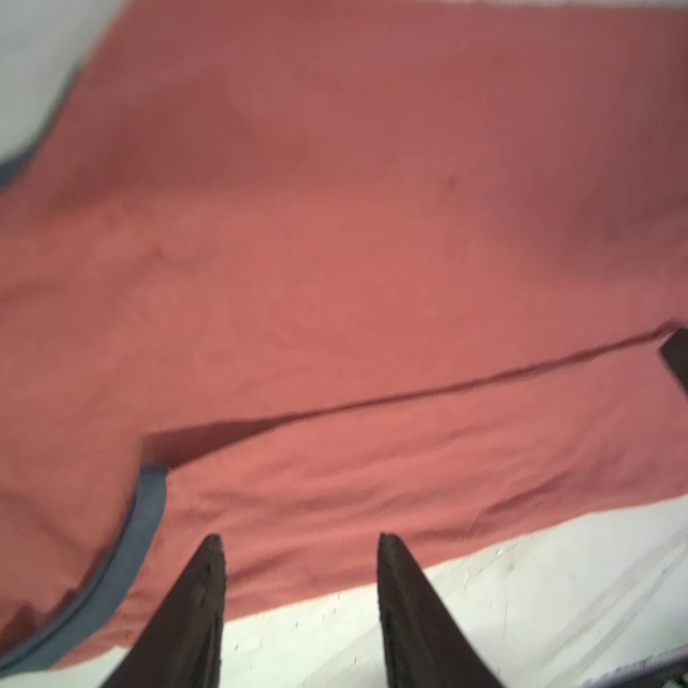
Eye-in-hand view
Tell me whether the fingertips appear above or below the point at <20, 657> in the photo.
above
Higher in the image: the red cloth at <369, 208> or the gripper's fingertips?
the red cloth at <369, 208>
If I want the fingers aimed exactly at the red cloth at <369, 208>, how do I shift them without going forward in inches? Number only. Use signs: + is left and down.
-1.6, -1.8
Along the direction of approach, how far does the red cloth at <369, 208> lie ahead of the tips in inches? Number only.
7.7
